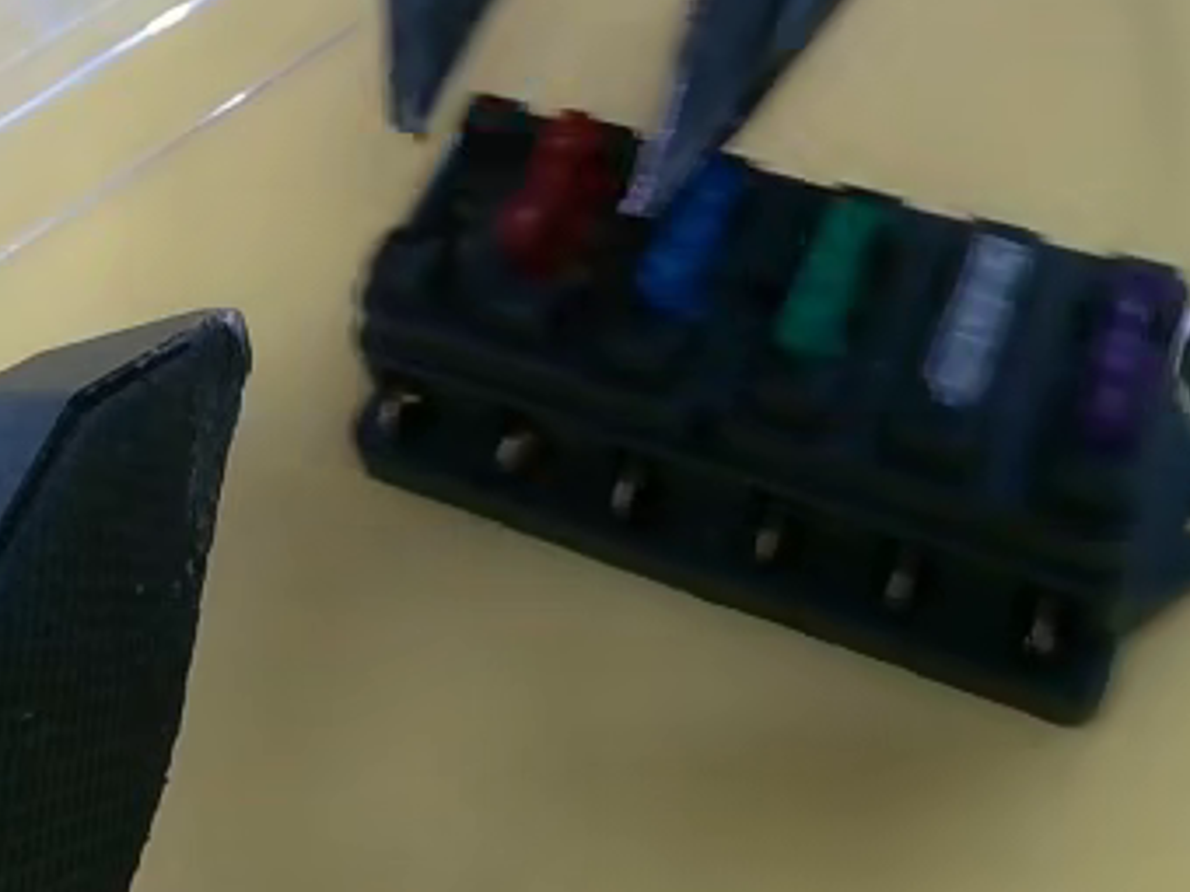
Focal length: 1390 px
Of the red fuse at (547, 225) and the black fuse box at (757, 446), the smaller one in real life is the red fuse.
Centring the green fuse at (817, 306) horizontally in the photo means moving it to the left.
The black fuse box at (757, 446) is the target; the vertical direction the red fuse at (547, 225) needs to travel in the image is down.
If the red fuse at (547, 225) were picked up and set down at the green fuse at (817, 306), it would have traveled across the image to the right.
